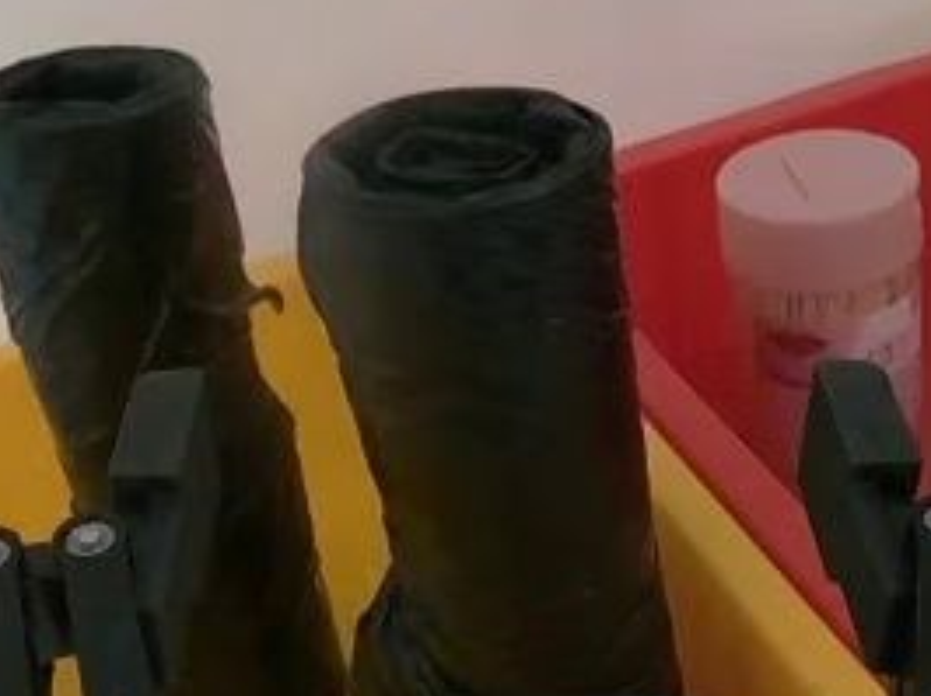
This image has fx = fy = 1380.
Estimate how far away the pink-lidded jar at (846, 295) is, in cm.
35.8
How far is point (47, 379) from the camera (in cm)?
26.9
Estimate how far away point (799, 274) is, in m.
0.348
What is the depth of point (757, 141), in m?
0.381
